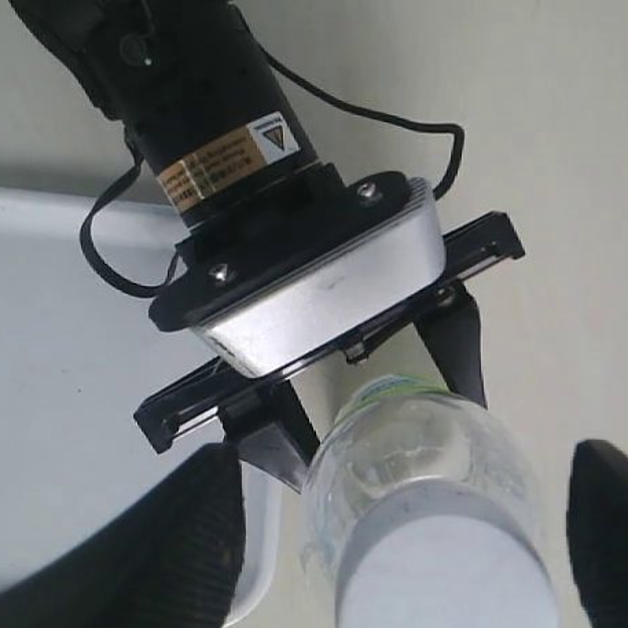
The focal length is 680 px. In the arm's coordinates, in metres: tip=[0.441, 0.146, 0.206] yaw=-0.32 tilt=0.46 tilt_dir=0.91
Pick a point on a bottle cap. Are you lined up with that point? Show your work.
Bottle cap: pixel (444, 592)
Where the gripper would land: (406, 488)
Error right in the image: about 0.005 m
Error up in the image: about -0.015 m
Image right, in the arm's axes = (cos(yaw), sin(yaw)) = (cos(-0.32), sin(-0.32)) = (0.949, -0.315)
Image up, in the arm's axes = (-sin(yaw), cos(yaw)) = (0.315, 0.949)
Move = error right * image right + error up * image up = 0.005 * (0.949, -0.315) + (-0.015) * (0.315, 0.949) = (0.000, -0.016) m
New position = tip + move = (0.441, 0.146) + (0.000, -0.016) = (0.441, 0.130) m
Length of the move = sqrt(0.000^2 + (-0.016)^2) = 0.016 m
Lined up (within 0.02 m)? 0.016 < 0.02, so yes
